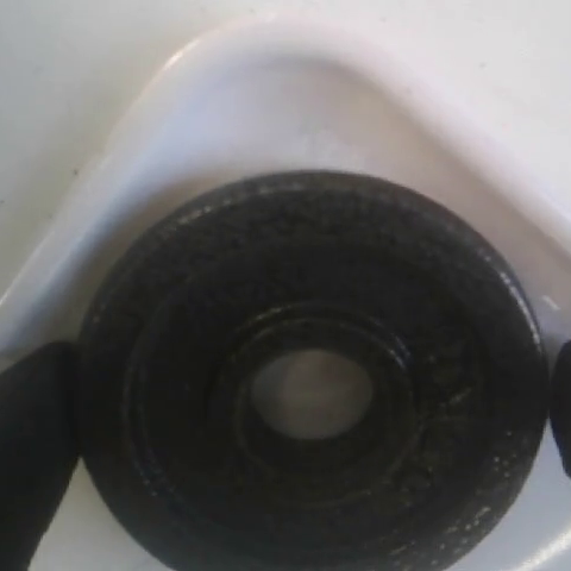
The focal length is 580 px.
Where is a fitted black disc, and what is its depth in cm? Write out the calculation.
Position in the image: (277, 267)
Endpoints: (82, 371), (545, 371)
Size in pixels = 545 - 82 = 463 px
Real size ≈ 8.0 cm
Distance from the camera = focal length · real size / size in pixels = 580 · 8.0 / 463 = 10.0 cm
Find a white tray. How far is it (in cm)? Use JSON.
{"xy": [256, 98], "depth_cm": 10.5}
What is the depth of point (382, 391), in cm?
10.4
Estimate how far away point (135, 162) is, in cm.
10.6
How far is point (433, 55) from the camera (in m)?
0.11
